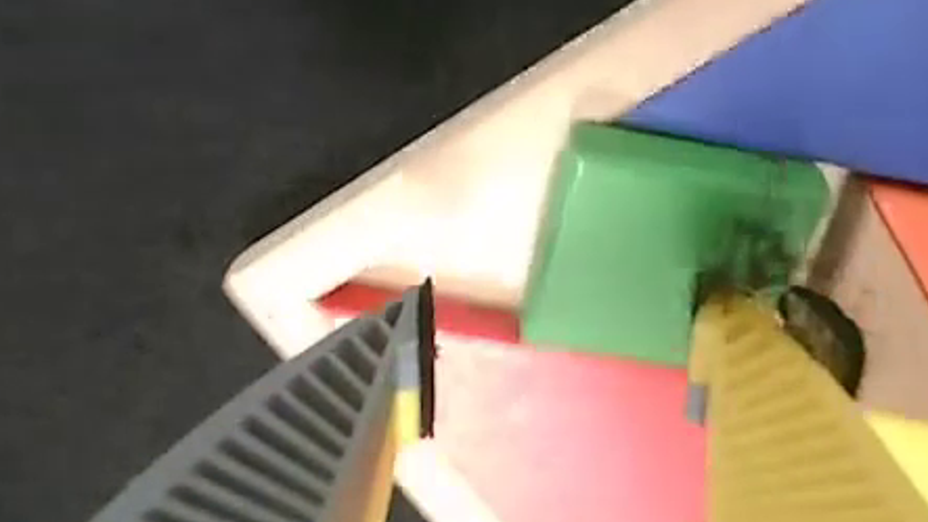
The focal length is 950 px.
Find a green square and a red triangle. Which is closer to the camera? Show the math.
Green square: pixel (656, 233), depth ~ 12.6 cm
Red triangle: pixel (568, 474), depth ~ 14.9 cm
Depths: 12.6 < 14.9
Closer to the camera: green square
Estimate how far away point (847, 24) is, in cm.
11.6
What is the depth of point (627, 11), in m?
0.121
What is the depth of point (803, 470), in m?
0.093
